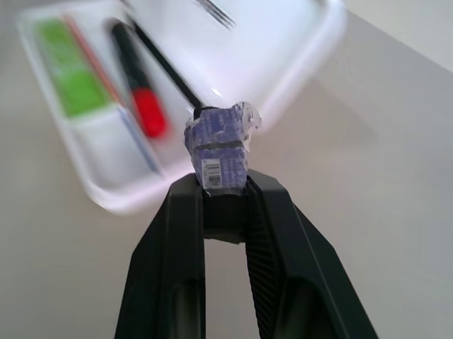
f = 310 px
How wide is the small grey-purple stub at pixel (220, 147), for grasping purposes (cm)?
1.9 cm
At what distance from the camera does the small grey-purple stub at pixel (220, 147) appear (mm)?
85 mm
